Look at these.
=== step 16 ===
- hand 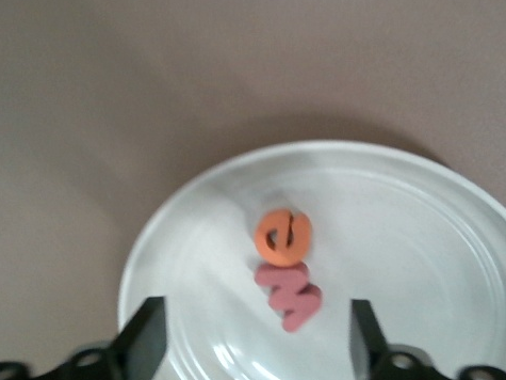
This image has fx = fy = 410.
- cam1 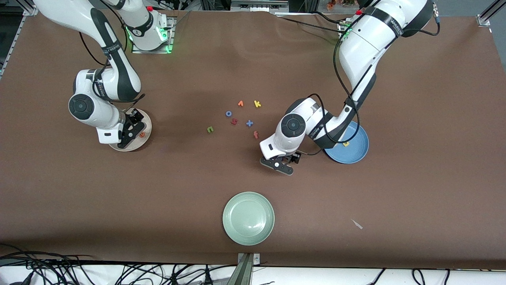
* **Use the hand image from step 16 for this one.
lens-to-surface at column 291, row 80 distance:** 17.4 cm.
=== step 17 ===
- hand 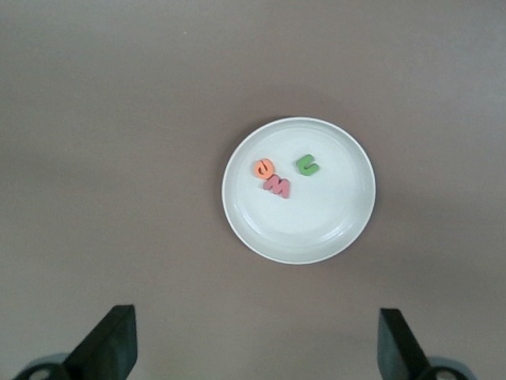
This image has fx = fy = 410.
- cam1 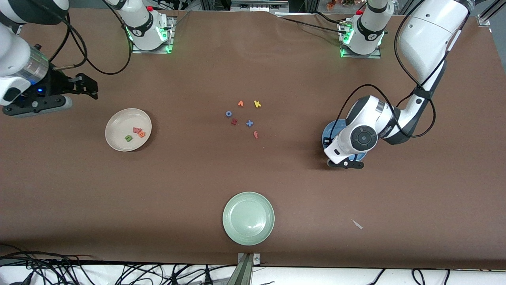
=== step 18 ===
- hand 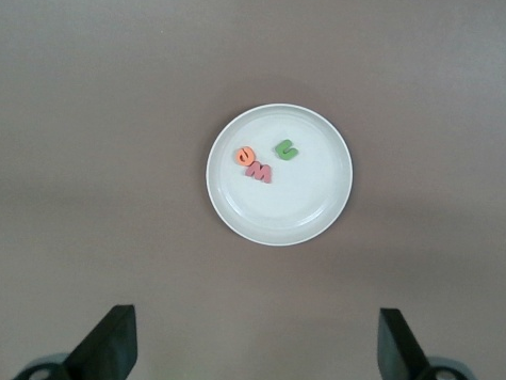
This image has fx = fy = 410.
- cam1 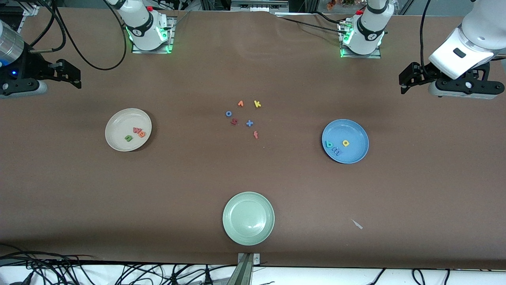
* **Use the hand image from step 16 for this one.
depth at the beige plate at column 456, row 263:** 17.9 cm.
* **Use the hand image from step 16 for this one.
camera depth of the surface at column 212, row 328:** 21.9 cm.
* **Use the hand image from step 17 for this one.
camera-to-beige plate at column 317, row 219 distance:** 56.0 cm.
